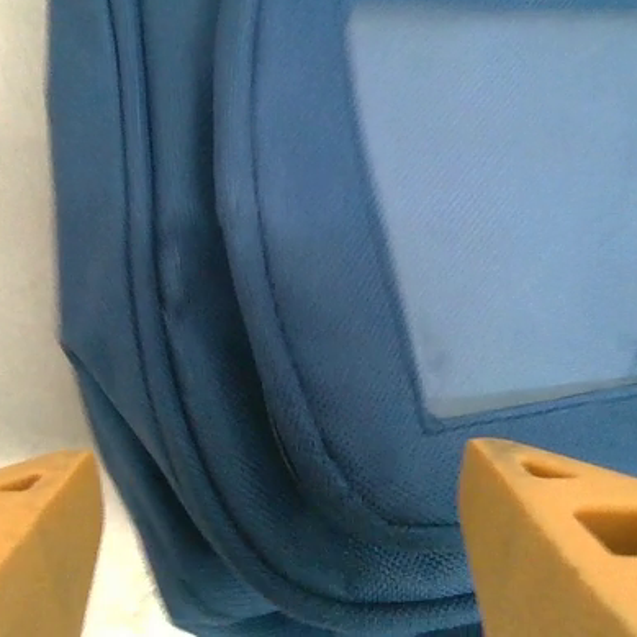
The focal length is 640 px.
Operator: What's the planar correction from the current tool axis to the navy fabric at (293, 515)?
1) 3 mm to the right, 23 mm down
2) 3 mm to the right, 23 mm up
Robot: 1)
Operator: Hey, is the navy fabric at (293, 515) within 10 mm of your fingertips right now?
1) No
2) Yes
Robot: 1)
